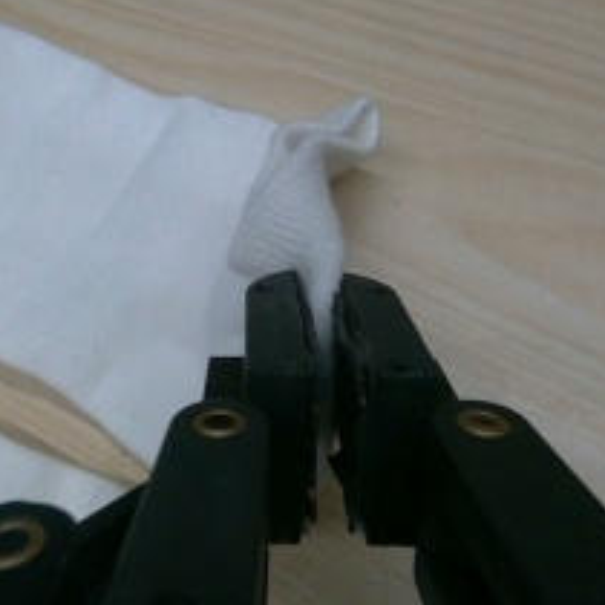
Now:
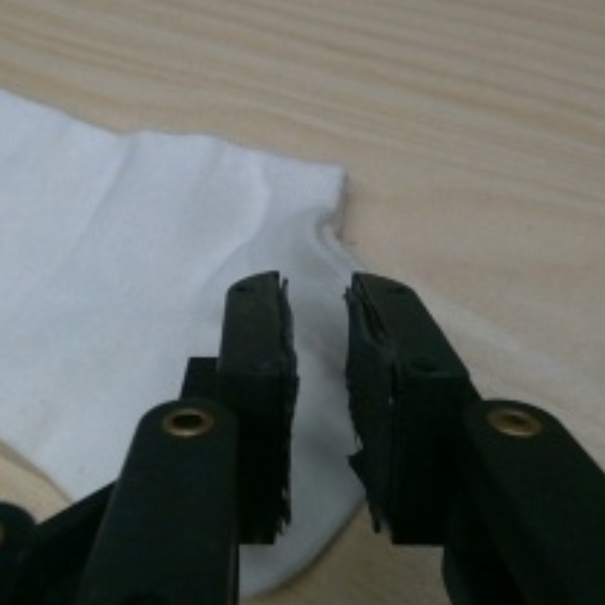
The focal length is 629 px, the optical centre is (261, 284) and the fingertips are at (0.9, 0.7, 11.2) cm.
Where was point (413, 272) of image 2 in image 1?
[455, 231]
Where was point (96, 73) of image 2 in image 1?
[136, 32]
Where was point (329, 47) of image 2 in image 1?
[368, 17]
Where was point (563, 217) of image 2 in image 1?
[597, 184]
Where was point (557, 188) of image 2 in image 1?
[591, 157]
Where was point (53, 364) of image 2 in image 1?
[103, 315]
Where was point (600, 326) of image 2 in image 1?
out of view
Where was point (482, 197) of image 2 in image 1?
[520, 163]
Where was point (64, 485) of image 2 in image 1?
[116, 430]
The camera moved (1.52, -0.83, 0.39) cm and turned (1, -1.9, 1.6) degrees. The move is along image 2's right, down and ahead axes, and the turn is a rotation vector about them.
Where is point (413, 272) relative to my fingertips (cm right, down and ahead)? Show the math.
Match in image 1: (455, 231)
Lens distortion: small
Without the rotation = (455, 231) rotated by (-1, 1.9, -1.6) degrees = (476, 236)
Disparity in x = 476 - 413 = 63 px
Pixels from centre = 476 - 261 = 215 px
Depth = (focal length * move right - pixels from centre * move ahead) / disparity = (629 * 1.52 - 215 * 0.39) / 63 = (956.08 - 83.85) / 63 = 872.23 / 63 = 13.8 cm
Right of the camera = (x - centre x) * depth / focal length = (413 - 261) * 13.8 / 629 = 3.3 cm
Down from the camera = (y - centre y) * depth / focal length = (272 - 284) * 13.8 / 629 = -0.3 cm
Offset = (right, down, depth) - fingertips = (3.3, -0.3, 13.8) - (0.9, 0.7, 11.2) = (2.4, -1.0, 2.6) cm
Between the fingers? no
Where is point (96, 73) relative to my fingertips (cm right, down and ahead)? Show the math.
Match in image 1: (136, 32)
Lens distortion: small
Without the rotation = (136, 32) rotated by (-1, 1.9, -1.6) degrees = (152, 49)
Disparity in x = 152 - 96 = 56 px
Pixels from centre = 152 - 261 = -109 px
Depth = (focal length * move right - pixels from centre * move ahead) / disparity = (629 * 1.52 - (-109) * 0.39) / 56 = (956.08 - (-42.51)) / 56 = 998.59 / 56 = 17.8 cm
Right of the camera = (x - centre x) * depth / focal length = (96 - 261) * 17.8 / 629 = -4.7 cm
Down from the camera = (y - centre y) * depth / focal length = (73 - 284) * 17.8 / 629 = -6.0 cm
Offset = (right, down, depth) - fingertips = (-4.7, -6.0, 17.8) - (0.9, 0.7, 11.2) = (-5.6, -6.7, 6.6) cm
Between the fingers? no
